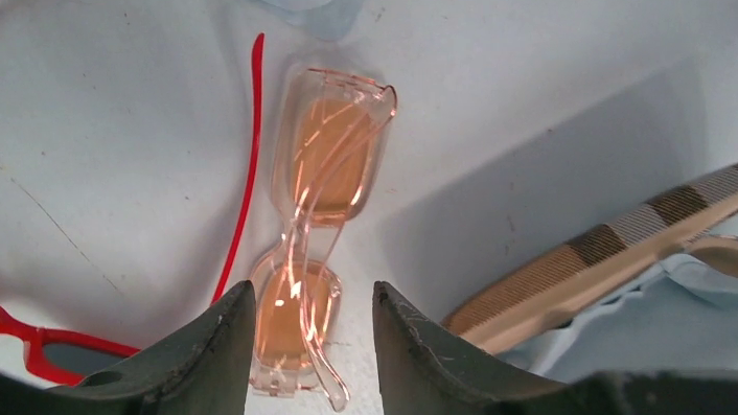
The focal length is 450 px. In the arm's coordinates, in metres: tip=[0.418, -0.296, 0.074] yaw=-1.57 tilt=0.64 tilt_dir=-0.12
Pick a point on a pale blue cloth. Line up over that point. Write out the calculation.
Pale blue cloth: at (676, 321)
Where the gripper would land: (302, 244)
Error right in the picture: about 0.174 m
Error up in the picture: about -0.036 m
Picture right, in the arm's axes = (cos(yaw), sin(yaw)) = (cos(-1.57), sin(-1.57)) = (0.001, -1.000)
Picture up, in the arm's axes = (-sin(yaw), cos(yaw)) = (1.000, 0.001)
Move = error right * picture right + error up * picture up = 0.174 * (0.001, -1.000) + (-0.036) * (1.000, 0.001) = (-0.036, -0.174) m
New position = tip + move = (0.418, -0.296) + (-0.036, -0.174) = (0.382, -0.470) m
Length of the move = sqrt((-0.036)^2 + (-0.174)^2) = 0.178 m
Lined up already (within 0.02 m)? 0.178 >= 0.02, so no
